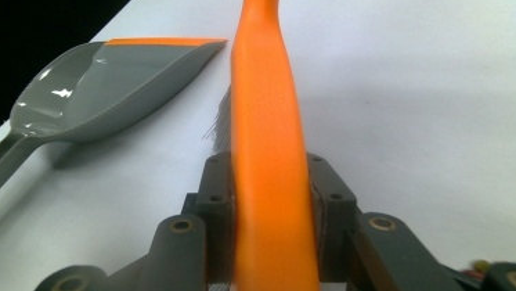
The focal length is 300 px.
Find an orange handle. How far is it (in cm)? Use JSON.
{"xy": [275, 287], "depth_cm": 7.0}
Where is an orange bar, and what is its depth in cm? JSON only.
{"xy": [181, 42], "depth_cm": 27.0}
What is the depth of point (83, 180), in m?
0.219
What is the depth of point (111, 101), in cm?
26.8
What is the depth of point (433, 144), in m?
0.130
